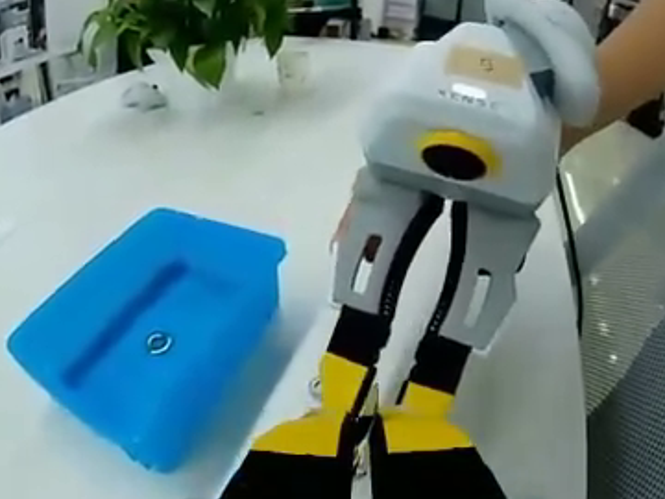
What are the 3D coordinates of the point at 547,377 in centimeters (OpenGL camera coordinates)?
(14.9, -9.2, -23.3)

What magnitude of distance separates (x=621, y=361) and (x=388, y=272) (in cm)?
25.8

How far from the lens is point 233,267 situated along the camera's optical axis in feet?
0.945

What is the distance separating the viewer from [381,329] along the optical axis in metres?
0.165

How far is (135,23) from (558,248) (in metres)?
0.697

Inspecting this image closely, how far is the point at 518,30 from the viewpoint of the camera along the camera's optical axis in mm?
112

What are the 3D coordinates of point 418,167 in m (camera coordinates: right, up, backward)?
(0.031, 0.030, -0.136)

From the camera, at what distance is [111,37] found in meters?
0.495

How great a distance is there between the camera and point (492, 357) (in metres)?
0.251

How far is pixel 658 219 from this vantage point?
0.869 ft

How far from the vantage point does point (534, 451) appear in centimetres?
18.9

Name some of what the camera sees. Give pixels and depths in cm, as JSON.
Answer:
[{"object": "potted plant", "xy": [205, 0], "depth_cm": 45.8}]

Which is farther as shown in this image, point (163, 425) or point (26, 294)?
point (26, 294)

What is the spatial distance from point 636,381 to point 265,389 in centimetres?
28.5

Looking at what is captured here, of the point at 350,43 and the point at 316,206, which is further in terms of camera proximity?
the point at 350,43

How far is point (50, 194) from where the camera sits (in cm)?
41.2

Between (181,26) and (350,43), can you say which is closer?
(181,26)

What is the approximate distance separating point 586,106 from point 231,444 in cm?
23.3
